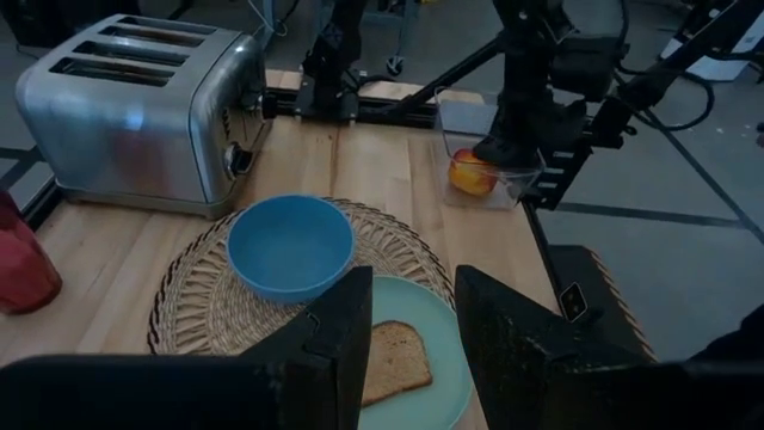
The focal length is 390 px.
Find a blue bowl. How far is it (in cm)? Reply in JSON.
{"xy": [290, 246], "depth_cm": 51.9}
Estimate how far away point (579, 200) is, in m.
2.20
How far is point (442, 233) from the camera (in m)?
0.61
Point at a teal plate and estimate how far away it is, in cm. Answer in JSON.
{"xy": [427, 407], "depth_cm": 40.9}
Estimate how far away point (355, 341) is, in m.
0.07
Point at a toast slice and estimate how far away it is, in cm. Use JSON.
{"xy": [399, 374], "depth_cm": 42.7}
